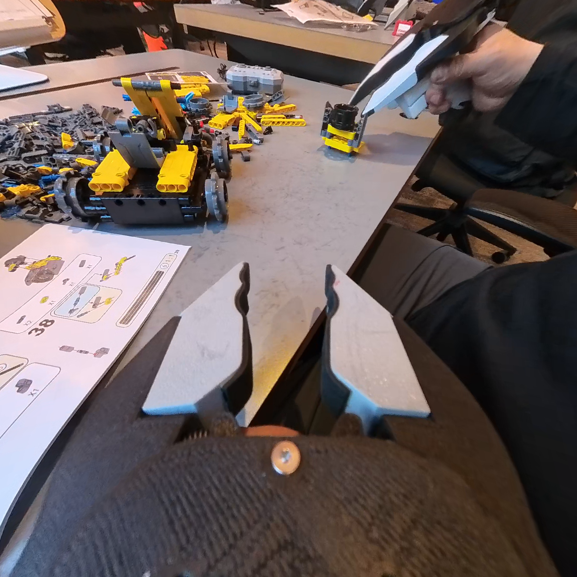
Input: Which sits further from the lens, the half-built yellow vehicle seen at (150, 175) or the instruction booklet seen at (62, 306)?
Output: That would be the half-built yellow vehicle.
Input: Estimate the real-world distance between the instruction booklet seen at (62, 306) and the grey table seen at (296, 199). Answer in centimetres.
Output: About 21.4 centimetres.
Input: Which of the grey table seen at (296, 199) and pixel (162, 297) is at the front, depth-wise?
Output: That's pixel (162, 297).
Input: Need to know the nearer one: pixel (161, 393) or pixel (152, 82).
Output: Looks like pixel (161, 393).
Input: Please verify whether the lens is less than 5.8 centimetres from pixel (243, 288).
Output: no
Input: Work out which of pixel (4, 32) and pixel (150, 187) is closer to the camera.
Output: It looks like pixel (150, 187) is nearer.
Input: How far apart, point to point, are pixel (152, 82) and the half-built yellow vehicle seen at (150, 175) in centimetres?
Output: Looks like 8.1 centimetres.
